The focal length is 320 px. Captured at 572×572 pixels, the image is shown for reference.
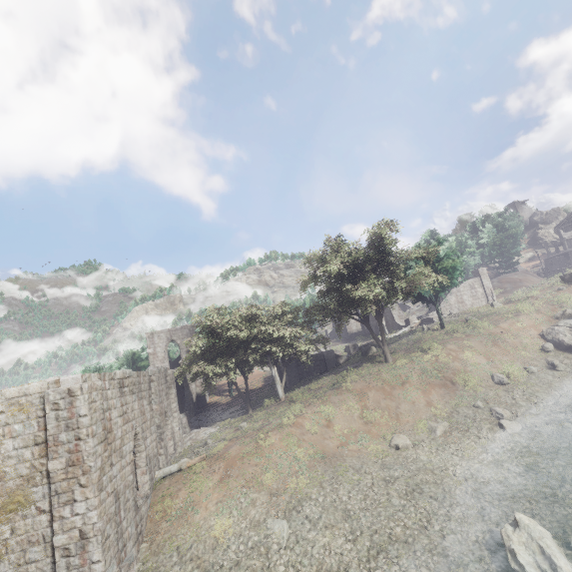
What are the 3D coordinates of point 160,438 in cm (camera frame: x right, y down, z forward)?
(-767, 931, 1952)

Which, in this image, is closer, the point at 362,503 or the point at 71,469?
the point at 71,469

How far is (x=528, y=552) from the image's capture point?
1037 cm

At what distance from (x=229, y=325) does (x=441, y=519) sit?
19225 mm

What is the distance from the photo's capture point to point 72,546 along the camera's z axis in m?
9.91

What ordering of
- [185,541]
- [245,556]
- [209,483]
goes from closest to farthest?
[245,556] → [185,541] → [209,483]

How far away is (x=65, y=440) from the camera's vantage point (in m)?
10.6

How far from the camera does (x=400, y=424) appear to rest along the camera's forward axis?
20.6 metres

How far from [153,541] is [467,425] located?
17775mm

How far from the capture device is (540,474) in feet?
48.0

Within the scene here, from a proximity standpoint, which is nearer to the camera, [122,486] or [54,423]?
[54,423]

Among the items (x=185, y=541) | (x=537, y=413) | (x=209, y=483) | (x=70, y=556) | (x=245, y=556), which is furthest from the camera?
(x=537, y=413)

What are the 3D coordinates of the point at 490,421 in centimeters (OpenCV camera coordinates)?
(1234, 821, 1946)

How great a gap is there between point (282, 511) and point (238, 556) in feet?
8.18

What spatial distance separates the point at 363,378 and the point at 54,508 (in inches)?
752

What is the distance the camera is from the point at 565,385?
22.1 metres

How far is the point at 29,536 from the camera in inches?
395

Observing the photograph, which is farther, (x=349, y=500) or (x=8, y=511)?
(x=349, y=500)

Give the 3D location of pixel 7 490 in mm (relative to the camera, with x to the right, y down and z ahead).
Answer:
(-8896, 6540, 10235)

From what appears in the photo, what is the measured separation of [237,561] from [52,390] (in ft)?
30.9

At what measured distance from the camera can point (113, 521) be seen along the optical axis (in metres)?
11.1

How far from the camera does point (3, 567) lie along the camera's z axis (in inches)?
384

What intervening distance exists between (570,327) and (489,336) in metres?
6.35
